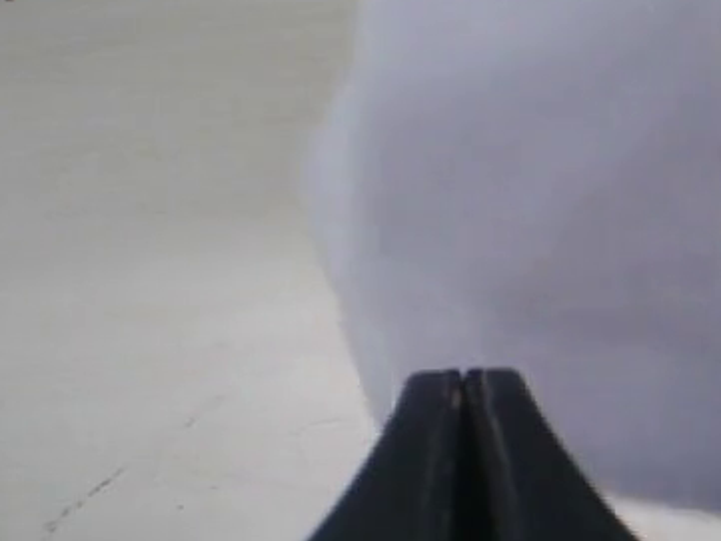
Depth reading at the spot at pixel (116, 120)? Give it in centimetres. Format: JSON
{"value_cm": 52.0}
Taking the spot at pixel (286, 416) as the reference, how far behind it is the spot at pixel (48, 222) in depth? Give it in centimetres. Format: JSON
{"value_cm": 11.2}
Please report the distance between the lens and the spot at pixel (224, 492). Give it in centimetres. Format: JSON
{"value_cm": 32.7}
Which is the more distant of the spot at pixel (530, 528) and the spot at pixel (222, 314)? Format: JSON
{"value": "spot at pixel (222, 314)"}
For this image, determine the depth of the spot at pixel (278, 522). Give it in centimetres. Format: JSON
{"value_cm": 31.5}
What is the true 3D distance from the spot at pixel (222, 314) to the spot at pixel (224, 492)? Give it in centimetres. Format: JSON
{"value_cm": 8.4}
